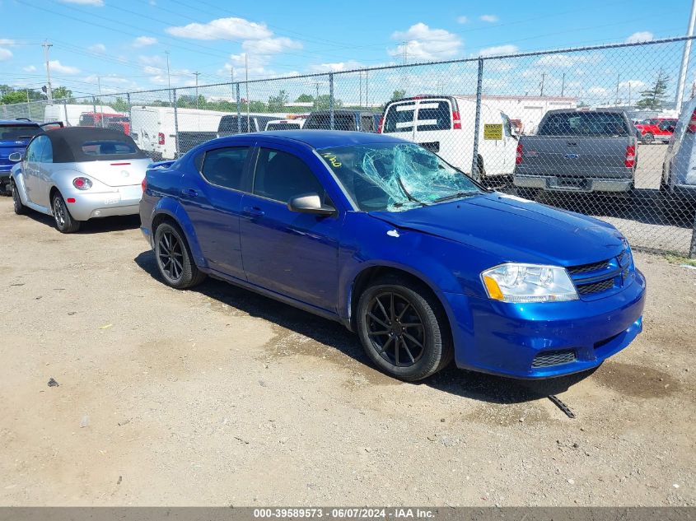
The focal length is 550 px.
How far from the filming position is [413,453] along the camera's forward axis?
3.02 m

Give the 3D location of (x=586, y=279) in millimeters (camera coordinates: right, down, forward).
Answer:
(1437, 114, 3350)

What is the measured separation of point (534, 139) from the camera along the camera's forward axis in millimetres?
9195

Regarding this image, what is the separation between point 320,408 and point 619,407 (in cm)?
187

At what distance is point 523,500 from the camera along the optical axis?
2658 mm

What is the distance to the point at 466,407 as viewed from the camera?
11.4 ft

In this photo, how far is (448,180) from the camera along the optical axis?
184 inches

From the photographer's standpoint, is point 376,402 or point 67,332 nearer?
point 376,402

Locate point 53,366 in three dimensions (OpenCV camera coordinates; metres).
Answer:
(-2.15, 0.78, 4.06)

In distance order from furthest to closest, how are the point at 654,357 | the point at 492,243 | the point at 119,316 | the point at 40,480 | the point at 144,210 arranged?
1. the point at 144,210
2. the point at 119,316
3. the point at 654,357
4. the point at 492,243
5. the point at 40,480

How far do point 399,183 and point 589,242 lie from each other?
4.71ft

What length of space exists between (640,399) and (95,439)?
3350 mm

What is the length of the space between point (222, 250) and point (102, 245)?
370 centimetres

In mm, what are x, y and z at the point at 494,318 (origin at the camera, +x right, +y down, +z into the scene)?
(848, 333, 3207)

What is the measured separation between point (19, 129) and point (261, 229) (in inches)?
451

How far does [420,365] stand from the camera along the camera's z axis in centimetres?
361

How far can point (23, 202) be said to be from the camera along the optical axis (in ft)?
32.1

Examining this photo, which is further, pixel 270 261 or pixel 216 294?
pixel 216 294

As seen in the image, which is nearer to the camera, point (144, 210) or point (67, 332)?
point (67, 332)

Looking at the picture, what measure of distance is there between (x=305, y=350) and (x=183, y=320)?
52.5 inches

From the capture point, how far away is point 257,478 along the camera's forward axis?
2818 millimetres

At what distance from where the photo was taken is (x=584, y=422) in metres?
3.31

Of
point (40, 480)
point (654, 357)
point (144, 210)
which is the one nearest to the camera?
point (40, 480)
